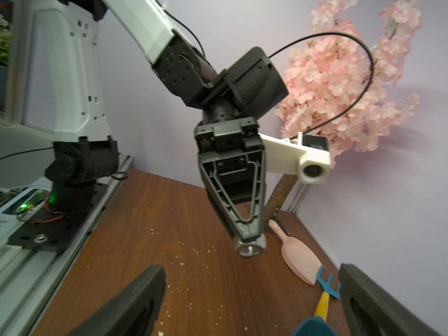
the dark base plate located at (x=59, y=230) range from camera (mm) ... 344
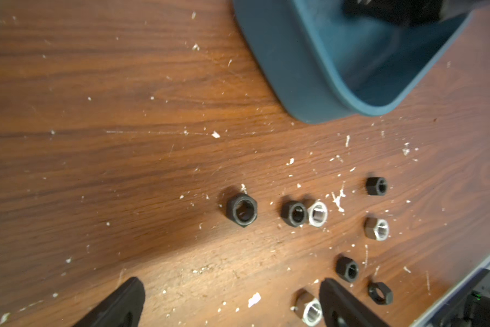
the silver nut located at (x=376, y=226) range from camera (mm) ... 210
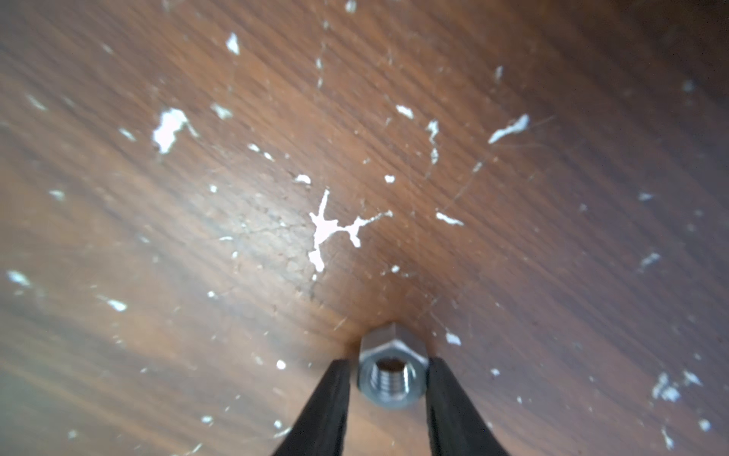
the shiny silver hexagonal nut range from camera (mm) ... 89
